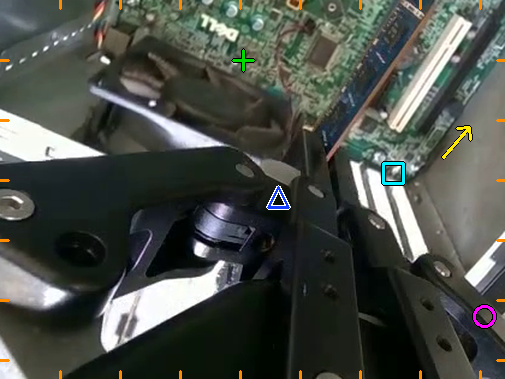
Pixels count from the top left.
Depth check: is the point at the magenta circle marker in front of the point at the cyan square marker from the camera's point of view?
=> Yes
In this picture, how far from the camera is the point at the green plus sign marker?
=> About 33.3 cm
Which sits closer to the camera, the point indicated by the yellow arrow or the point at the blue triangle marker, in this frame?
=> The point at the blue triangle marker
